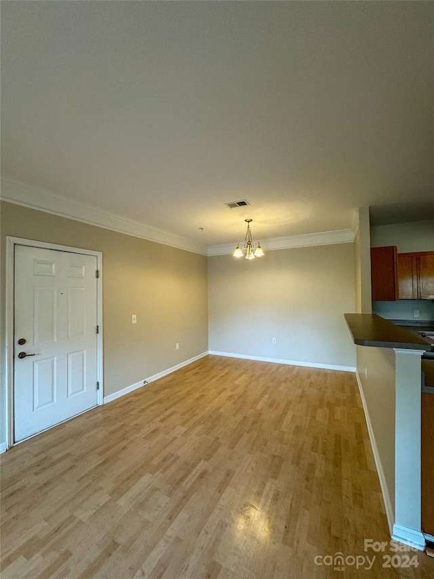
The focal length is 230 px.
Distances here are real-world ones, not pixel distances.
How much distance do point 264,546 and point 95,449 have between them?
1760 mm

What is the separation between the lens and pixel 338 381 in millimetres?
4000

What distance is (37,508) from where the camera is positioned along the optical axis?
5.55 feet

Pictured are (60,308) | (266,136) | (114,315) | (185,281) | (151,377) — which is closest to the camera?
(266,136)

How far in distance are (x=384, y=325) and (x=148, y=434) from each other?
8.61 ft

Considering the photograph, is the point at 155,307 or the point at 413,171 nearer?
the point at 413,171

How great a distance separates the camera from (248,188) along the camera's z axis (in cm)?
255

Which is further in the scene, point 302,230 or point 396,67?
point 302,230

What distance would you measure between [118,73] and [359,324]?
241 centimetres

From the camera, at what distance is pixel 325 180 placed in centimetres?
240

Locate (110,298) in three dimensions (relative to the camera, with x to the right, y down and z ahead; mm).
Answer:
(-1576, 130, 3414)

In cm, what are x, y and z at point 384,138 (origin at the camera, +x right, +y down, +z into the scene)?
(125, -113, 173)

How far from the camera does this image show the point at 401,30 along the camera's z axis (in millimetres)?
1009

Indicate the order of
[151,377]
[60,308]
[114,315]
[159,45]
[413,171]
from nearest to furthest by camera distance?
[159,45] < [413,171] < [60,308] < [114,315] < [151,377]

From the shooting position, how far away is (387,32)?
3.34 ft

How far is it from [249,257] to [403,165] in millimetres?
2175

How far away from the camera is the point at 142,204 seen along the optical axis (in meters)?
3.00

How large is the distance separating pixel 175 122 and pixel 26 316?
245cm

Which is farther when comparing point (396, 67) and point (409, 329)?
point (409, 329)

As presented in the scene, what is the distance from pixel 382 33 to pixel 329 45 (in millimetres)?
214

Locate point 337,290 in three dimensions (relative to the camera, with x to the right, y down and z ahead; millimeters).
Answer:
(2378, 27, 4570)

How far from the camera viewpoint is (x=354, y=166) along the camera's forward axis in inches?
83.8

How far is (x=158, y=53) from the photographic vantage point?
110 cm
